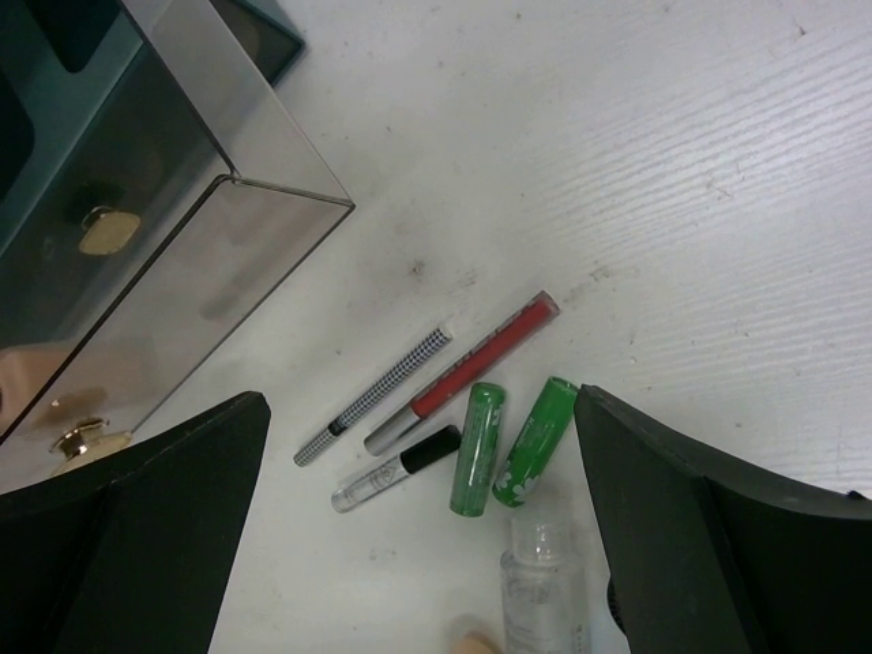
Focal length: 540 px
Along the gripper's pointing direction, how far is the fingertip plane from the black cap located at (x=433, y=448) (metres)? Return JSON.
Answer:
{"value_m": 0.056}
